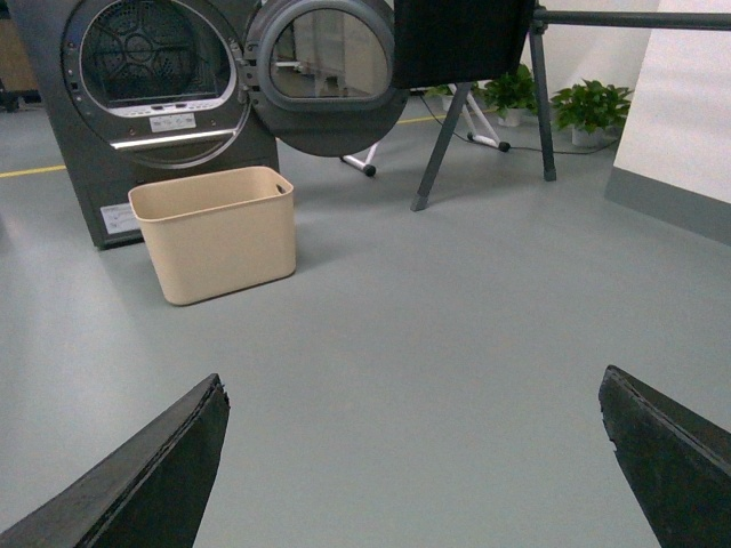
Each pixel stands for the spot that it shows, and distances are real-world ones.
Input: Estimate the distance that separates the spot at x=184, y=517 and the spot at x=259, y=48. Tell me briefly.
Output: I'd say 1337 mm.
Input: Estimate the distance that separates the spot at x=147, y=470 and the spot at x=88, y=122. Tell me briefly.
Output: I'd say 1358 mm.
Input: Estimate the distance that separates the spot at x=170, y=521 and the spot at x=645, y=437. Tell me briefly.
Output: I'd say 87 mm.
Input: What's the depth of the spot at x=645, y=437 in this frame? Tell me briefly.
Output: Maybe 85 mm.
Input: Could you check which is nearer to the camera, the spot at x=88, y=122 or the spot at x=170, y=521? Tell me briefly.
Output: Looks like the spot at x=170, y=521.
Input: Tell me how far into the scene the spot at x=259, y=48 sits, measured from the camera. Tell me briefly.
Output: Around 1214 mm.
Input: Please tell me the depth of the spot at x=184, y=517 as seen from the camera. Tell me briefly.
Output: About 82 mm from the camera.
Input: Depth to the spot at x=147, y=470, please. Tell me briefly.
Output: 71 mm or so.
